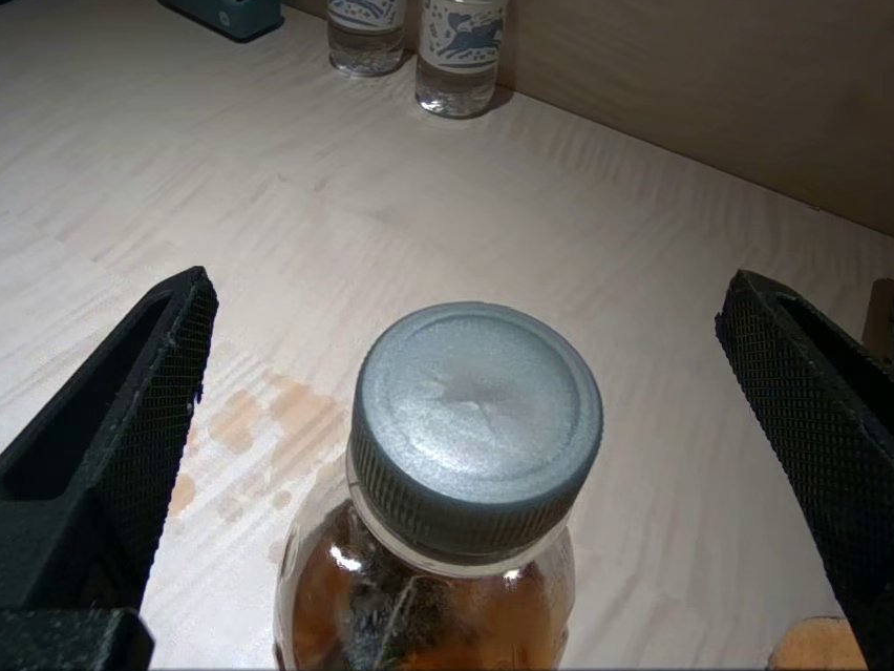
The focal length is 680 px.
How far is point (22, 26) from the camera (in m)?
0.576
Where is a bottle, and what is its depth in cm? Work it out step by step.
Location: (451, 30)
Edges: (422, 21), (503, 29)
Span in pixels = sqrt((503 - 422)^2 + (29 - 21)^2) = 81 px
Physical span ≈ 5.9 cm
Distance = focal length * physical span / span in pixels = 680 * 5.9 / 81 = 49.5 cm
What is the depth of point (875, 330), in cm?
40.9
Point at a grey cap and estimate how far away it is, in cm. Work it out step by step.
Location: (480, 406)
Edges: (454, 557), (496, 306)
Span in pixels = sqrt((496 - 454)^2 + (557 - 306)^2) = 254 px
Physical span ≈ 3.4 cm
Distance = focal length * physical span / span in pixels = 680 * 3.4 / 254 = 9.1 cm
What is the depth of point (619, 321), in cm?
40.0
